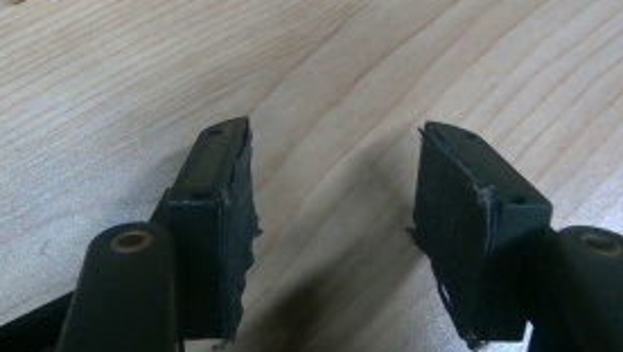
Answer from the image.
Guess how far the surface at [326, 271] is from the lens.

108 mm

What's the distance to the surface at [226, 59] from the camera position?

121 mm

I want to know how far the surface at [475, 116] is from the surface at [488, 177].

50 mm

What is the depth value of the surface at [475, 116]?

121 mm

